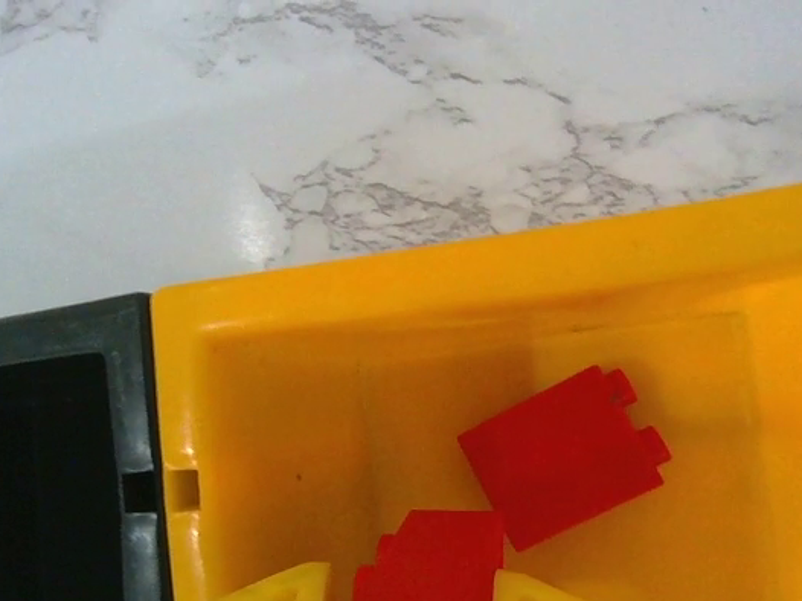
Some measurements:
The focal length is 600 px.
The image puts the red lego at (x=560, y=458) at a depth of 6 inches.
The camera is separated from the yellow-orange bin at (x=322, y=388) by 6 inches.
